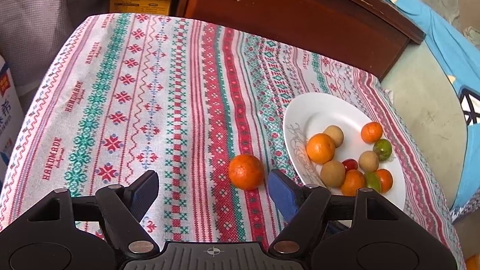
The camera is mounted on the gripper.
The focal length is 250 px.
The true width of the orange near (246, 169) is 1.2 inches.
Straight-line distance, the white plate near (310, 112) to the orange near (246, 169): 5.9 inches.
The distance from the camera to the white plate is 11.9 inches.
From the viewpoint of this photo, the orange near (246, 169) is 7.8 inches away.
